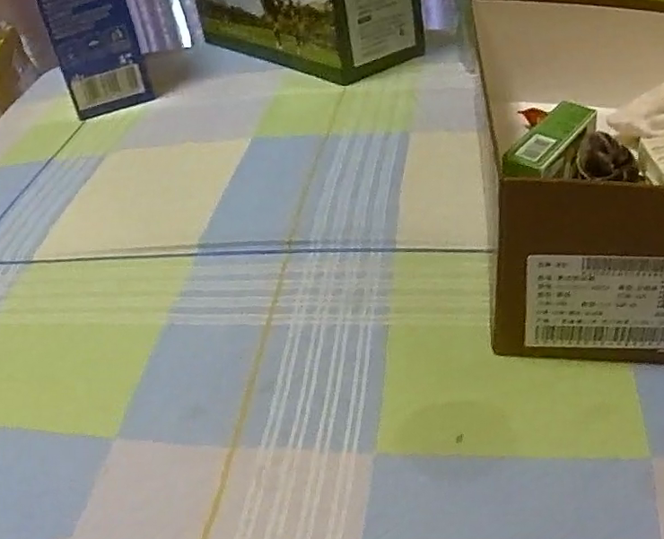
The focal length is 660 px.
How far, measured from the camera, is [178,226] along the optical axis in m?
0.530

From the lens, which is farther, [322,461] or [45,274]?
[45,274]

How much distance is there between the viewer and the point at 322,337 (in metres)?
0.413

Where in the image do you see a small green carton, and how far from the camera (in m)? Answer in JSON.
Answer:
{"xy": [546, 137], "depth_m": 0.468}

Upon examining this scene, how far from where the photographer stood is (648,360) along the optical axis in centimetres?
36.6

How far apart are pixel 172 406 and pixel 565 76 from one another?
1.570ft

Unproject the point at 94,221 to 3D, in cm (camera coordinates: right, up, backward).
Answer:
(-20.1, 4.5, -55.5)

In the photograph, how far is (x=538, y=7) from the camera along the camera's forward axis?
22.48 inches

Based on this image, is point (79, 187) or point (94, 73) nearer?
point (79, 187)

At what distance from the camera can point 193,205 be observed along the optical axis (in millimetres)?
552

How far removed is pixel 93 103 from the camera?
72.2 cm

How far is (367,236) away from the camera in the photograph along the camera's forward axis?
49.1cm

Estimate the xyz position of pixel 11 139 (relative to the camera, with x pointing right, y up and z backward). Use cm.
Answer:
(-36.8, 16.7, -72.5)

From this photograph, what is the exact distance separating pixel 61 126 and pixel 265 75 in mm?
240

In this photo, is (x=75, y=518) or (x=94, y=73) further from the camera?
(x=94, y=73)

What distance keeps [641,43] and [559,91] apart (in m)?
0.099

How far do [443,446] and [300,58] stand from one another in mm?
521

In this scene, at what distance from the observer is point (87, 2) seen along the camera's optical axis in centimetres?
65.1
